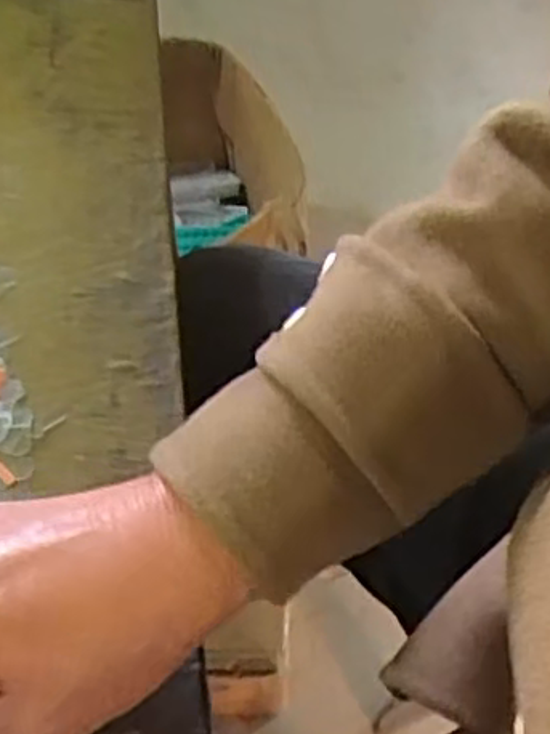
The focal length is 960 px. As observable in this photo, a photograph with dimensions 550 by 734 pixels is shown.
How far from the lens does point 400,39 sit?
56.15 inches

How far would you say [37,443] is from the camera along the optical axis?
36.7 centimetres

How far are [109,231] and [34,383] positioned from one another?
0.254 ft

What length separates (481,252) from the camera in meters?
0.294

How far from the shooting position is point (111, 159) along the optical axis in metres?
0.433

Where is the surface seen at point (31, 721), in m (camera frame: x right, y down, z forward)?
(-0.066, 0.097, 0.266)

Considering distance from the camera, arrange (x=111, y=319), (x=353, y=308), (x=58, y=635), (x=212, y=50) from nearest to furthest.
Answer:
(x=58, y=635) → (x=353, y=308) → (x=111, y=319) → (x=212, y=50)

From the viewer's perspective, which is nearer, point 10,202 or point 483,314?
point 483,314

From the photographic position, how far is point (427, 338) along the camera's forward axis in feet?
0.918

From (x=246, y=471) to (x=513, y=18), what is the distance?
1494 millimetres

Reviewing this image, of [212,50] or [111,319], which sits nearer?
[111,319]

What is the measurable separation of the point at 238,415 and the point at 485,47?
4.413 feet

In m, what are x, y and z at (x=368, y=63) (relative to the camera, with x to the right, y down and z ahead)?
(0.139, -0.451, 1.413)

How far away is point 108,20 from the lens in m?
0.473

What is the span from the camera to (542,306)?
0.289 meters

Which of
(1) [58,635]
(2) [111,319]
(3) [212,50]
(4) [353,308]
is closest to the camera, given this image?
(1) [58,635]

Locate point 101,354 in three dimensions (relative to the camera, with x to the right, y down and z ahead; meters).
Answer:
(-0.069, -0.005, 0.386)

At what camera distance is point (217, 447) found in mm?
284

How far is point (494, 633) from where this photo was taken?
1.199 feet

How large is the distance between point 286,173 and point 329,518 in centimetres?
73.8

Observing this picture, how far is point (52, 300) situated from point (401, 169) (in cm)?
109.2

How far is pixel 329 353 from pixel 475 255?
5.7 cm

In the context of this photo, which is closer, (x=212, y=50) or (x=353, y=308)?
(x=353, y=308)
